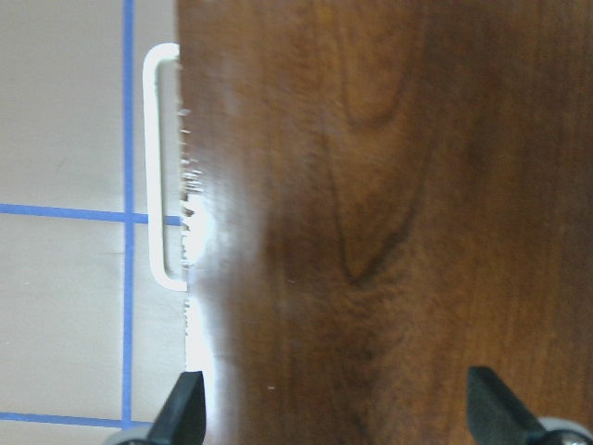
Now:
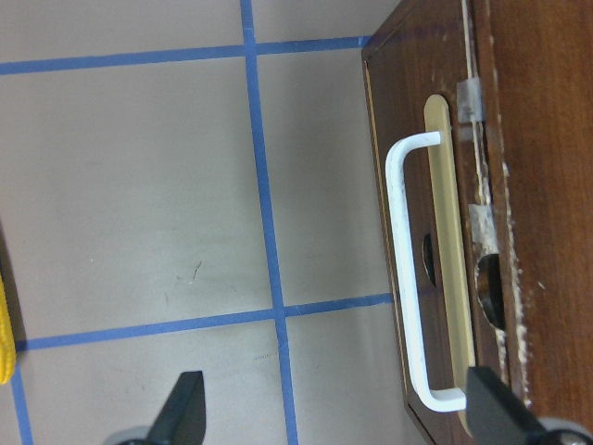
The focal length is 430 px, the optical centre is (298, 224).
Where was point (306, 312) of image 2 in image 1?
hidden
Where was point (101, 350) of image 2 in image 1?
[21, 220]
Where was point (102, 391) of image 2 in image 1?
[15, 254]
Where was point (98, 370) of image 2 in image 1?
[15, 235]
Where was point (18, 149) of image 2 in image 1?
out of view
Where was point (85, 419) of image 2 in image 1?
out of view
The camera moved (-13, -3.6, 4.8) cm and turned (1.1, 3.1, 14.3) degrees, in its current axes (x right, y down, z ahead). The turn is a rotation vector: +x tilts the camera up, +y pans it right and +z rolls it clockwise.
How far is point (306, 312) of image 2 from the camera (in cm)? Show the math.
Same point in image 1: hidden, so can't triangulate
Depth by eye ≈ 40.9 cm
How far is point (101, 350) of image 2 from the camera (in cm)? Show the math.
Same point in image 1: (21, 220)
Lens distortion: small
With the camera's turn undone = (21, 220) rotated by (-1.1, -3.1, -14.3) degrees = (-4, 302)
Disparity in x = -4 − 101 = -105 px
Pixels from centre = -4 − 298 = -302 px
Depth = (focal length × move right − pixels from centre × move ahead) ÷ disparity = (430 × (-13) − (-302) × 4.8) ÷ (-105) = (-5590 − (-1449.6)) ÷ (-105) = -4140.4 ÷ (-105) = 39.4 cm
